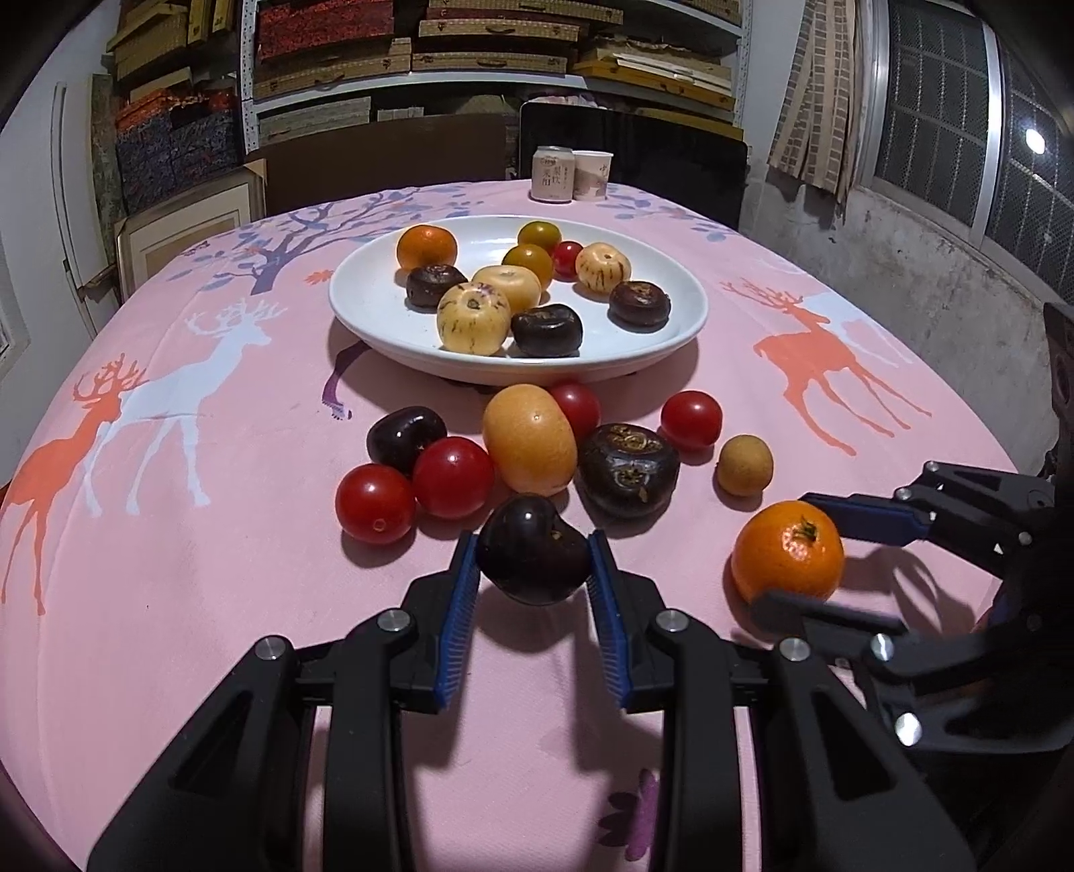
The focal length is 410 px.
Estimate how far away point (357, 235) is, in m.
0.42
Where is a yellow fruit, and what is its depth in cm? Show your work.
Pixel: (527, 434)
Edge pixels: (502, 390), (558, 491)
Span in pixels = sqrt((558 - 502)^2 + (491 - 390)^2) = 115 px
Real span ≈ 4.4 cm
Distance from the camera = focal length * real span / span in pixels = 410 * 4.4 / 115 = 15.7 cm
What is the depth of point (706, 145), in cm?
123.3
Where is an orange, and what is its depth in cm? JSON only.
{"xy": [789, 549], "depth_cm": 11.5}
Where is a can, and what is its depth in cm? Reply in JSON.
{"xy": [554, 165], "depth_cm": 51.6}
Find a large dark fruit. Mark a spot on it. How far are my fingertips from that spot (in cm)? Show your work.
Where the fingertips would meet: pixel (530, 549), depth ≈ 13.1 cm
Large dark fruit: pixel (531, 552), depth ≈ 10.6 cm
Ahead = object depth - fingertip depth = 10.6 - 13.1 = -2.5 cm
Right of the fingertips ≈ 0.0 cm
Down from the fingertips ≈ -0.6 cm
Straight-line distance = sqrt(ahead^2 + right^2 + down^2) = sqrt((-2.5)^2 + 0.0^2 + (-0.6)^2) = 2.6 cm
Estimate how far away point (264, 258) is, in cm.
37.5
